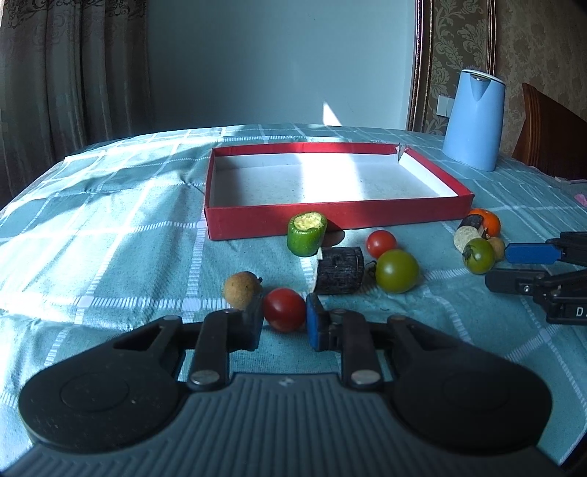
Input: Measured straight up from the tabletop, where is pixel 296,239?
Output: About 15mm.
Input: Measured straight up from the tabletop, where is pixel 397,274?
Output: About 20mm.
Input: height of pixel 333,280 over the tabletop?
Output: About 19mm.
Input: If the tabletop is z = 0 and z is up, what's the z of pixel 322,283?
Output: About 17mm.
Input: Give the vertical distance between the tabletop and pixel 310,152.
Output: About 20mm.
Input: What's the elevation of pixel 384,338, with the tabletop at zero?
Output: About 66mm.
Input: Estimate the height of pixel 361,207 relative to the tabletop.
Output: About 26mm.
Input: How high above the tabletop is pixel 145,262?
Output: About 0mm.
